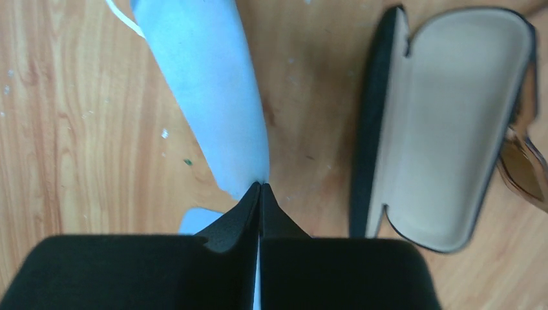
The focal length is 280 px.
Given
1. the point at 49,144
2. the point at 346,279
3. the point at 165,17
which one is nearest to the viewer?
the point at 346,279

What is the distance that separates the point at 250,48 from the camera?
6.79 inches

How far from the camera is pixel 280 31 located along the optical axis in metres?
0.17

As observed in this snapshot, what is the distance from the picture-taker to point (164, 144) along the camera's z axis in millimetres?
190

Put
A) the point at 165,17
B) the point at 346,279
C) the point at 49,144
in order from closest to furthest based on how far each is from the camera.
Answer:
the point at 346,279 < the point at 165,17 < the point at 49,144

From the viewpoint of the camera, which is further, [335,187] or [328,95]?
[335,187]

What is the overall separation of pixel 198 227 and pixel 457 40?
21.7cm

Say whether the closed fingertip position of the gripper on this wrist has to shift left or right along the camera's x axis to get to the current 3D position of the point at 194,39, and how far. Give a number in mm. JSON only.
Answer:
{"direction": "left", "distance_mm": 36}

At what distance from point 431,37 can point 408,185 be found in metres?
0.11

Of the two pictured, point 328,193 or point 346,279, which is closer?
point 346,279

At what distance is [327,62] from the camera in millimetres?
180

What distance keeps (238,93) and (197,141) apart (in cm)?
6.0

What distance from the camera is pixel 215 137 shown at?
16.9 cm

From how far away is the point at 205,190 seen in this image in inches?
8.14

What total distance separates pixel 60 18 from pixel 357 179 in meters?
0.19

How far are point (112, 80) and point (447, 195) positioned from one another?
0.24 metres

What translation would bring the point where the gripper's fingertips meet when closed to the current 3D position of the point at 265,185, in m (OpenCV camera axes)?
(0.003, -0.003, -0.007)

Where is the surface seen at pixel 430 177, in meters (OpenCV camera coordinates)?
(0.120, 0.019, 0.209)

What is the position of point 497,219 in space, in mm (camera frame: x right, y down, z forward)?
(203, 60, 247)

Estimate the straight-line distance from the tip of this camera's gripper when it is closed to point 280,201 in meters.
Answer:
0.07

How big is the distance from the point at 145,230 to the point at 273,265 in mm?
213

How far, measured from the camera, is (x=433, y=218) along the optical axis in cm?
20.5

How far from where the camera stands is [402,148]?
0.688 ft

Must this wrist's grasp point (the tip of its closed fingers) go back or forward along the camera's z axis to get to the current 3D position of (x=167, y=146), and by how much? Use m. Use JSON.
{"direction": "forward", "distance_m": 0.042}

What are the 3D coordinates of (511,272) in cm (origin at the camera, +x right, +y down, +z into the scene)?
(24.0, 11.9, 27.6)

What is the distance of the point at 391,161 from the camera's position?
8.37 inches

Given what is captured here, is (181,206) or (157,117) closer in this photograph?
(157,117)
